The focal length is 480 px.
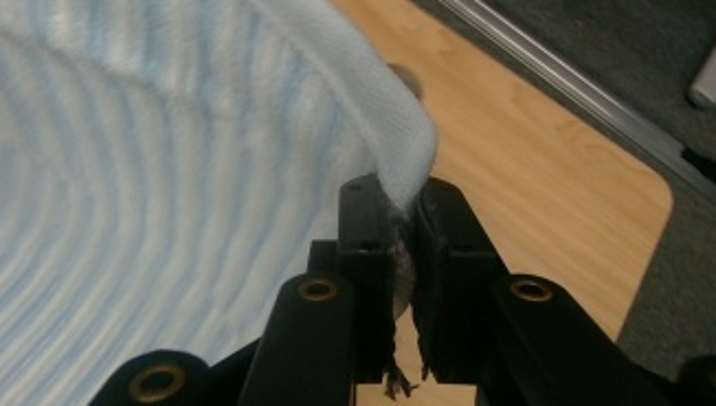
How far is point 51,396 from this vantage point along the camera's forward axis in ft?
0.923

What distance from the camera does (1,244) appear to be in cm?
30.1

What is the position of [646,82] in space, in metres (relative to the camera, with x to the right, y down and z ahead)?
(0.763, -0.320, 1.263)

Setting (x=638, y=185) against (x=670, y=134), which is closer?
(x=638, y=185)

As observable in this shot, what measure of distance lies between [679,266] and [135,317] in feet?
4.018

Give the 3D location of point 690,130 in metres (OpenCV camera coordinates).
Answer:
(0.867, -0.189, 1.250)

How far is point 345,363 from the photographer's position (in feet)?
0.196

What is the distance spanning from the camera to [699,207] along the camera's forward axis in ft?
3.891

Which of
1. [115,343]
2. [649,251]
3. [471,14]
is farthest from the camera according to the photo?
[471,14]

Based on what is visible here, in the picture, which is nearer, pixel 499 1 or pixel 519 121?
pixel 519 121

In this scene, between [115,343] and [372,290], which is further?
[115,343]

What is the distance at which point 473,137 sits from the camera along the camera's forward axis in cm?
39.6

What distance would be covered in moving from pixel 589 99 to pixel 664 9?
42.9 cm

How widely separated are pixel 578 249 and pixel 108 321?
0.347 metres

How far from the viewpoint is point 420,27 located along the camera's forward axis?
420 millimetres

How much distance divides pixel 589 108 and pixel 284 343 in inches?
51.32

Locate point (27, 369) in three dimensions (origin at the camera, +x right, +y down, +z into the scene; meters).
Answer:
(-0.200, 0.101, 0.285)

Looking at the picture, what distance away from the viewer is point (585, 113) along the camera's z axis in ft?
3.913

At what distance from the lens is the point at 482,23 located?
120.8cm

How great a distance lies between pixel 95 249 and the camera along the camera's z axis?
30.2 centimetres

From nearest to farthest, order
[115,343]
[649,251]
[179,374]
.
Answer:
1. [179,374]
2. [115,343]
3. [649,251]

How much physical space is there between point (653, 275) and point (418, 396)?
1011 millimetres

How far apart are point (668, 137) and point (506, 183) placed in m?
1.085
